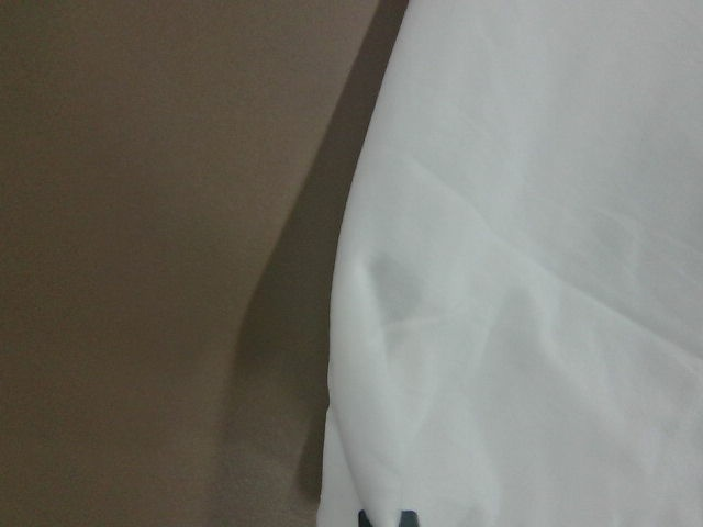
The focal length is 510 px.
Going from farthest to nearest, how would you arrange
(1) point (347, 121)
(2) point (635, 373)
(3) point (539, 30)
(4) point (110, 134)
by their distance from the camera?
(2) point (635, 373)
(3) point (539, 30)
(1) point (347, 121)
(4) point (110, 134)

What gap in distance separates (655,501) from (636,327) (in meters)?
0.082

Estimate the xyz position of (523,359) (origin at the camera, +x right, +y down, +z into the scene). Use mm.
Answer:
(68, 37, 204)

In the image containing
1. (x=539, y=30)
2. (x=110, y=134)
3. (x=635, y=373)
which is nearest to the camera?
(x=110, y=134)

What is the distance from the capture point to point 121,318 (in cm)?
15.8

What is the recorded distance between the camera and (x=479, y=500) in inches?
7.72

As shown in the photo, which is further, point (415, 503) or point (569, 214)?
point (569, 214)

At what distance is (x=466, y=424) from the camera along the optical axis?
194mm

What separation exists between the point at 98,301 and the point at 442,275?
0.116m

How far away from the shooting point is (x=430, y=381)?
0.613 ft

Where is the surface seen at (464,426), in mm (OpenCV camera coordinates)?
(42, 61, 194)

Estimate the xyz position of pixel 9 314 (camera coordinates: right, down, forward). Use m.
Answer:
(-0.100, 0.014, 0.148)

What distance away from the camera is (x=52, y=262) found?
151 mm

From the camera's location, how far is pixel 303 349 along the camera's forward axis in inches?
6.96

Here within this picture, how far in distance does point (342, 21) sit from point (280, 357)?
0.117 meters

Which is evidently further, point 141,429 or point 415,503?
point 415,503

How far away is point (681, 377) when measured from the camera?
233mm

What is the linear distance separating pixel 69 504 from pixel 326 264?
4.30 inches

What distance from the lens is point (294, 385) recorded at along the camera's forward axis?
0.578 feet

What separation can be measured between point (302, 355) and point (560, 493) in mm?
128

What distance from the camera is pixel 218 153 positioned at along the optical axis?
16.5 cm

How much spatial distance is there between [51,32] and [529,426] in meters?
0.215

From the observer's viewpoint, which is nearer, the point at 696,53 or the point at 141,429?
the point at 141,429
